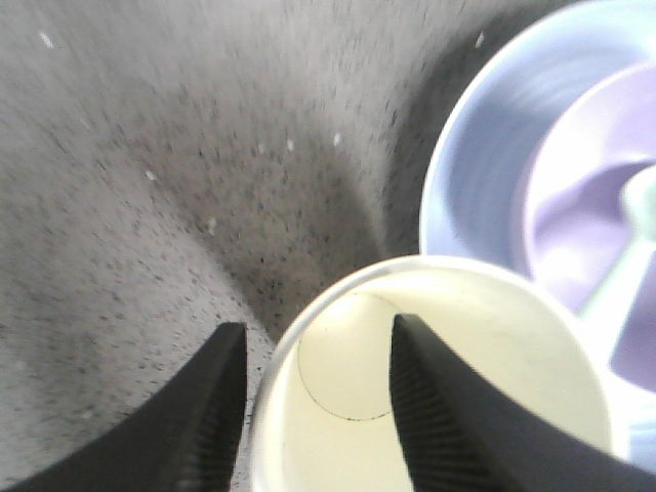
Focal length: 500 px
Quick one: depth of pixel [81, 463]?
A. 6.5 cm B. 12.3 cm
A. 6.5 cm
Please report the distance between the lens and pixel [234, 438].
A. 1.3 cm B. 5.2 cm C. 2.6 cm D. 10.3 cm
D. 10.3 cm
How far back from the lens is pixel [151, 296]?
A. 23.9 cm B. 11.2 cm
A. 23.9 cm
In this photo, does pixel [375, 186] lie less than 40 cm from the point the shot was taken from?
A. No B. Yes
B. Yes
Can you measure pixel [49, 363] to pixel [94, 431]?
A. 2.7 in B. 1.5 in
B. 1.5 in
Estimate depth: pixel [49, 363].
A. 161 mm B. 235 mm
B. 235 mm
